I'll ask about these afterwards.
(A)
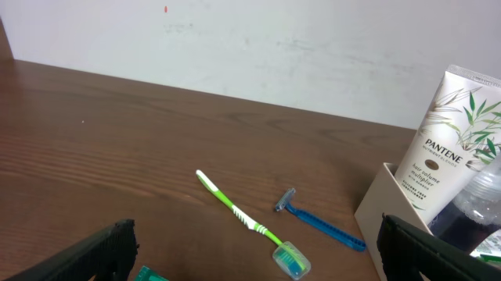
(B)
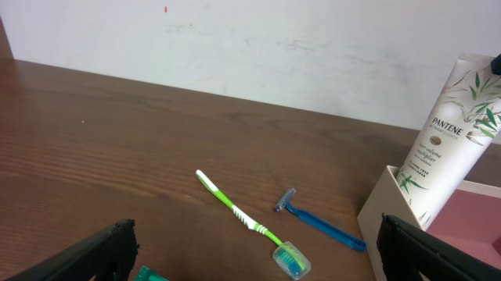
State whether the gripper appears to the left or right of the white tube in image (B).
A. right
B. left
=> B
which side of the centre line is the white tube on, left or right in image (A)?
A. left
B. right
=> B
